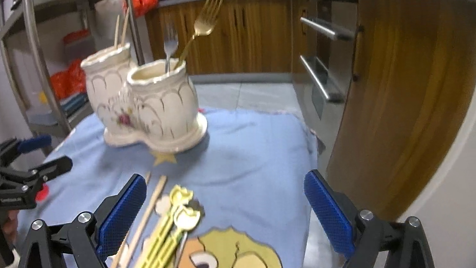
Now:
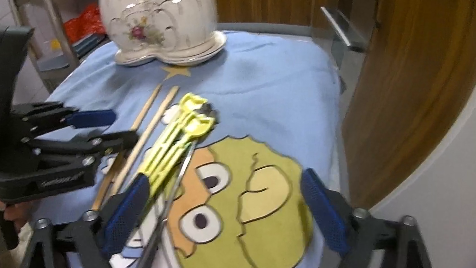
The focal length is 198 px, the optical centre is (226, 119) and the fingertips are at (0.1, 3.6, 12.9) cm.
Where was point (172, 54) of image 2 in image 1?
[159, 143]
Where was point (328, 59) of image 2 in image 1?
[305, 129]
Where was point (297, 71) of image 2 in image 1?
[275, 156]
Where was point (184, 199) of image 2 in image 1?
out of view
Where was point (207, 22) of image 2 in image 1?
[190, 114]
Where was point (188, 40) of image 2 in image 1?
[173, 133]
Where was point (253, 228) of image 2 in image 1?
out of view
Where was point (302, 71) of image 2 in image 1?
[280, 155]
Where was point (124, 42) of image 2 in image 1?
[112, 127]
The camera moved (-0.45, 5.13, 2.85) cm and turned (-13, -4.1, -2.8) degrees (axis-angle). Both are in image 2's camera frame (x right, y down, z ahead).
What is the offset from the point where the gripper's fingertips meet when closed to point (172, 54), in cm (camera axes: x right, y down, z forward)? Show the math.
Same point in image 1: (159, 143)
Lens distortion: too large to triangulate
Depth ≈ 23.6 cm
Right of the camera ≈ -6.8 cm
Down from the camera ≈ -8.3 cm
Offset = (right, down, depth) - fingertips = (-6.8, -8.3, 23.6) - (0.1, 3.6, 12.9) = (-6.9, -11.9, 10.7) cm
Is that point where the fingertips would close? no
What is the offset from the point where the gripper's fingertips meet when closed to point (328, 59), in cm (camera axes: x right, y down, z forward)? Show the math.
Same point in image 1: (305, 129)
Lens distortion: too large to triangulate
Depth ≈ 26.2 cm
Right of the camera ≈ 15.4 cm
Down from the camera ≈ -9.2 cm
Offset = (right, down, depth) - fingertips = (15.4, -9.2, 26.2) - (0.1, 3.6, 12.9) = (15.3, -12.8, 13.3) cm
Is that point where the fingertips would close? no
